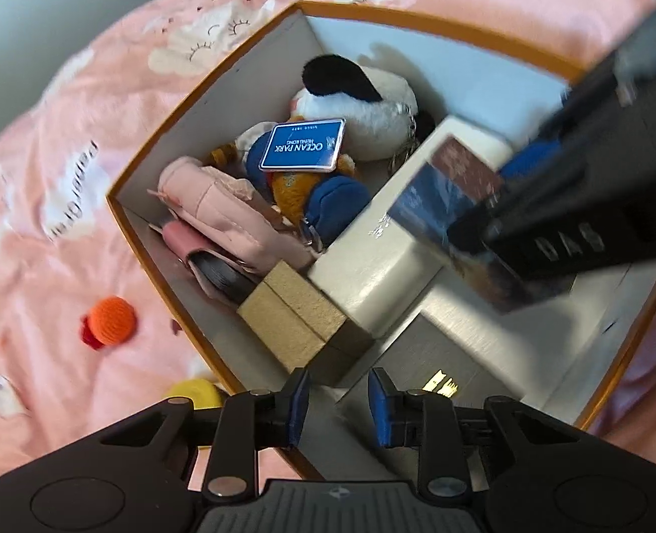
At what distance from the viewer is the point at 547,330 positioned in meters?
0.176

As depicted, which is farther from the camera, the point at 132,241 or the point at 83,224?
the point at 83,224

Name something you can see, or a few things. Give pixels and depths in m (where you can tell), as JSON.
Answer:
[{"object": "white rectangular case", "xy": [376, 254], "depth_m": 0.218}, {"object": "blue OCEAN PARK tag", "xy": [302, 147], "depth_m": 0.232}, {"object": "orange crocheted ball", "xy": [111, 319], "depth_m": 0.267}, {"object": "pink pouch", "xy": [222, 214], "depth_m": 0.216}, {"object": "cardboard box", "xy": [442, 16]}, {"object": "black-and-white plush", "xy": [367, 104], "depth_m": 0.218}]

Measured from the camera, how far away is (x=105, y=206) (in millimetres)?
383

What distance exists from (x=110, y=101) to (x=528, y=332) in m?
0.508

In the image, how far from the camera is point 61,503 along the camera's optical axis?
4.3 cm

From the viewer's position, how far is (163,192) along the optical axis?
237 millimetres

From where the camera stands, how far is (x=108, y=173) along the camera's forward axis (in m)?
0.366

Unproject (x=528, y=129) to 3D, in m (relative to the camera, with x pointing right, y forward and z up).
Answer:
(0.119, 0.192, 0.084)

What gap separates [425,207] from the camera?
0.158 meters

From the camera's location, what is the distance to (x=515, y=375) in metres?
0.174

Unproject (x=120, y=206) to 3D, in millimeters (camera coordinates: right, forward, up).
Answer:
(-147, 234, 44)

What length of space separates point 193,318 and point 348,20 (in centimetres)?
21.6

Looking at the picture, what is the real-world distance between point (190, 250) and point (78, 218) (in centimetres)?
29.3

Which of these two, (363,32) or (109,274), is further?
(109,274)

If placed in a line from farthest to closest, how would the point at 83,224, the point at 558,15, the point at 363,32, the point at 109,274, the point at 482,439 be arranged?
the point at 83,224 → the point at 109,274 → the point at 363,32 → the point at 558,15 → the point at 482,439

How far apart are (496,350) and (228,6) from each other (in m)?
0.618

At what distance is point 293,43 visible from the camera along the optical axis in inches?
10.15
